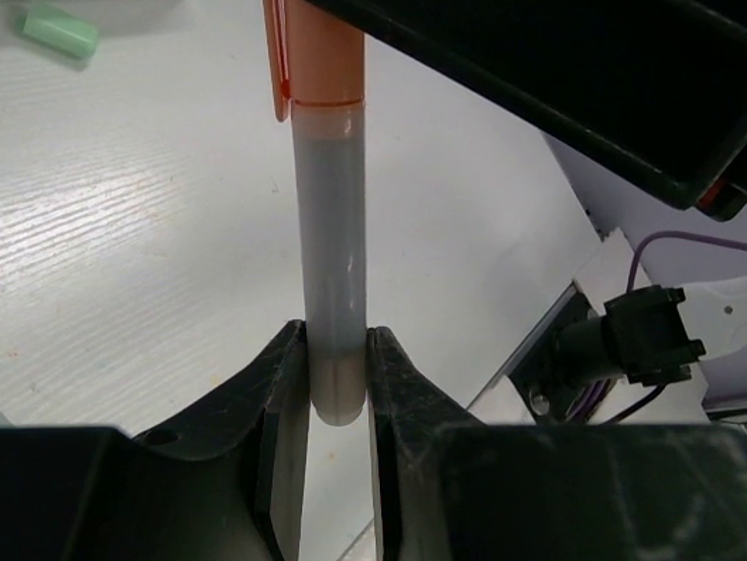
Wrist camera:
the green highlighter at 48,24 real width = 2.3 centimetres
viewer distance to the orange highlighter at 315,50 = 9.1 centimetres
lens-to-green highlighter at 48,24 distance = 33.0 centimetres
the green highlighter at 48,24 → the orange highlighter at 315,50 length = 32.0 centimetres
